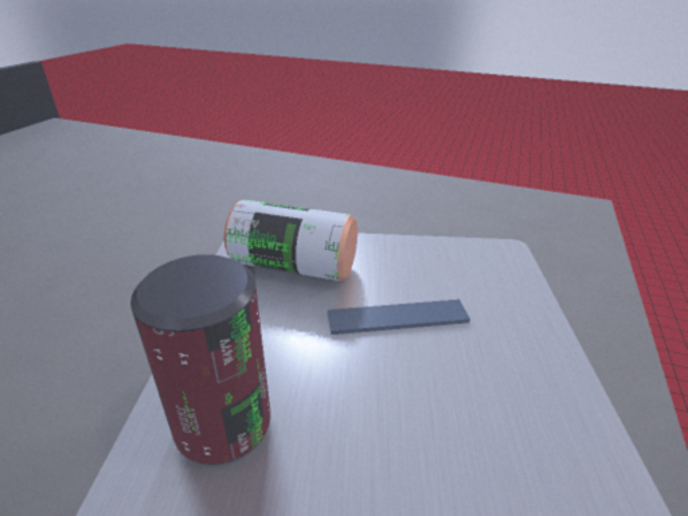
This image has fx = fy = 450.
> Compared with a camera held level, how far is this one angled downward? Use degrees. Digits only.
34
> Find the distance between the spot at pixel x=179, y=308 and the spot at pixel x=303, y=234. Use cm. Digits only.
20.3
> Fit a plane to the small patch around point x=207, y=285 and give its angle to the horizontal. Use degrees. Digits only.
0
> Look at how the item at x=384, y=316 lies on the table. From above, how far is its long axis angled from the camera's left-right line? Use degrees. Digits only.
8
